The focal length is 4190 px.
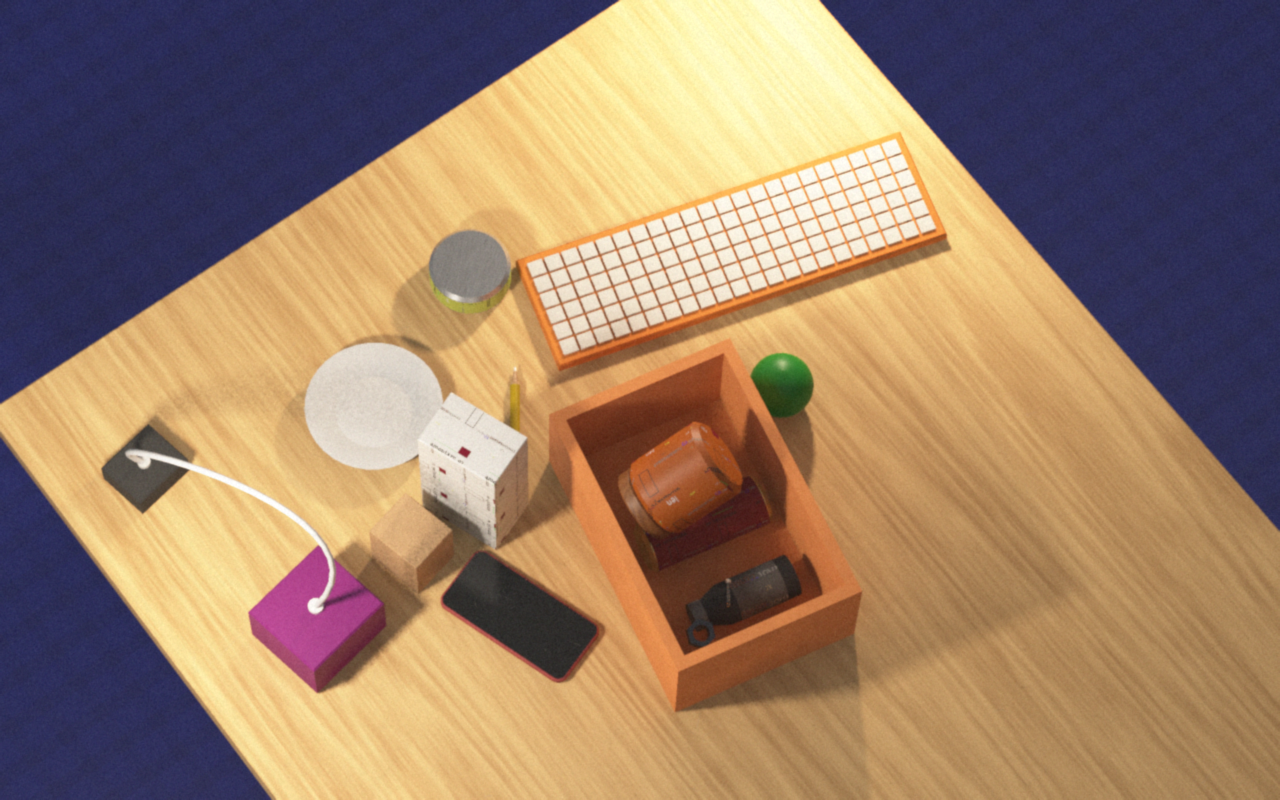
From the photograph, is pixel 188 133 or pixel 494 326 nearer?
pixel 494 326

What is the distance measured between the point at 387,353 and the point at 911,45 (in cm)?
137.3

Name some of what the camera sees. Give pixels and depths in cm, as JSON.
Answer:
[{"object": "nut", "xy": [708, 629], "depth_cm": 416.8}, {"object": "keyboard", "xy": [730, 250], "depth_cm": 436.7}]

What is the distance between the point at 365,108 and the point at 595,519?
4.524 ft

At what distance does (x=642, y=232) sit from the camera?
4.37 metres

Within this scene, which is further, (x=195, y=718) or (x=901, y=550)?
(x=195, y=718)

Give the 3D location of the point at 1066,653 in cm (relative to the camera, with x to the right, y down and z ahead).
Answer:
(42.9, 25.5, 421.4)

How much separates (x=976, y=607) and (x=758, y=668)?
9.28 inches

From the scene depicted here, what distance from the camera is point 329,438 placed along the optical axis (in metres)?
4.28

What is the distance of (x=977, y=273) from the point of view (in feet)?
14.37

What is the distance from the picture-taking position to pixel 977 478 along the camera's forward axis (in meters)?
4.29

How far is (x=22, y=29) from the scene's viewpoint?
545.2 centimetres

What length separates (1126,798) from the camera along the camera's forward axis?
13.628ft

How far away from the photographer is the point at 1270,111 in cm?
544.0

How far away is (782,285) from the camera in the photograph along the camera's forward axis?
14.289ft

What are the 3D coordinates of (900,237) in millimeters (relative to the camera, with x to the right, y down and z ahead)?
(272, -170, 4377)

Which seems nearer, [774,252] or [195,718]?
[774,252]

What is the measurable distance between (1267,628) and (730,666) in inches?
21.81
